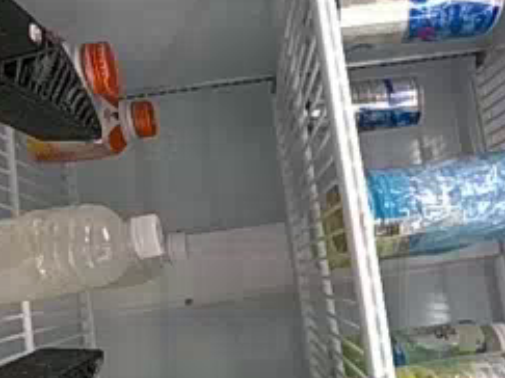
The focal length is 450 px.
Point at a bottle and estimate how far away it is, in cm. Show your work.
Location: (48, 254)
Endpoints: (35, 213), (49, 295)
Apparent span = √((49 − 35)² + (295 − 213)²) = 83 px
Real span ≈ 5.6 cm
Distance = focal length × real span / apparent span = 450 × 5.6 / 83 = 30.4 cm
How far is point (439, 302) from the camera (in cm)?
61.2
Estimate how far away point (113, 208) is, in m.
0.60
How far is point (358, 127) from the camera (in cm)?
48.1
